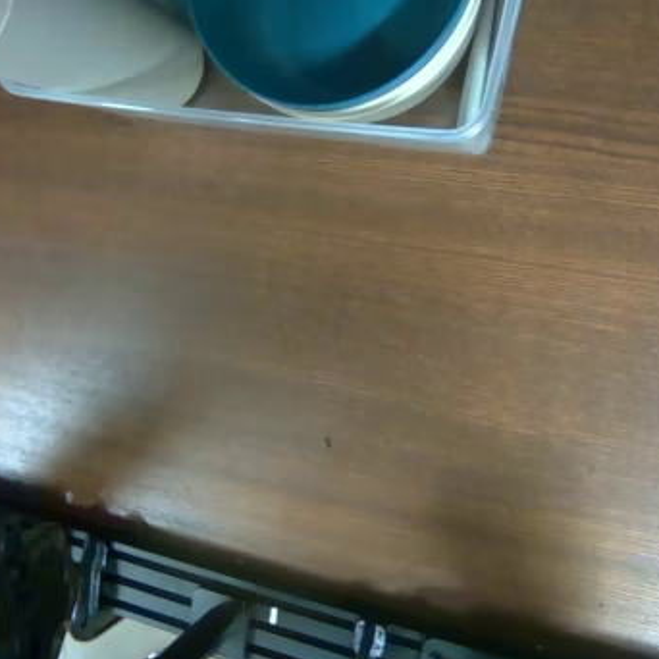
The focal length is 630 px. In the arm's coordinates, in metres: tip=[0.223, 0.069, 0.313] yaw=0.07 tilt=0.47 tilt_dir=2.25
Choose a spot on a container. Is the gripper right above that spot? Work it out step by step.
Container: at (428, 131)
Where the gripper would land: (515, 360)
Offset right in the picture ~ -0.039 m
Offset up in the picture ~ 0.122 m
Picture right, in the arm's axes = (cos(yaw), sin(yaw)) = (cos(0.07), sin(0.07)) = (0.998, 0.070)
Picture up, in the arm's axes = (-sin(yaw), cos(yaw)) = (-0.070, 0.998)
Move = offset right * picture right + offset up * picture up = -0.039 * (0.998, 0.070) + 0.122 * (-0.070, 0.998) = (-0.047, 0.119) m
Goal = tip + move = (0.223, 0.069) + (-0.047, 0.119) = (0.176, 0.188) m
Length of the move = sqrt((-0.047)**2 + 0.119**2) = 0.128 m
Lined up (within 0.02 m)? 0.128 >= 0.02, so no
